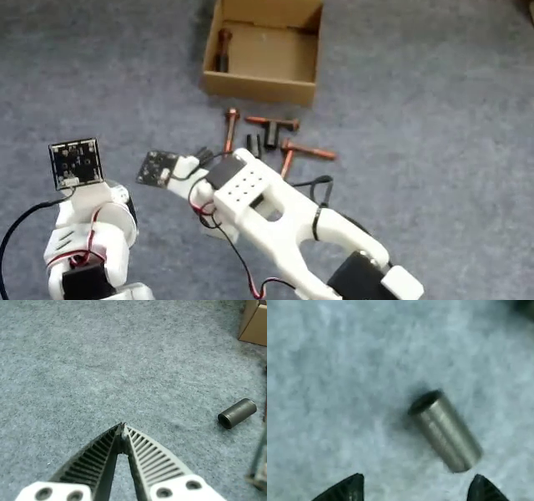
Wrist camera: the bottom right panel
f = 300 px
depth of the short dark grey metal sleeve at [445, 432] - 5 inches
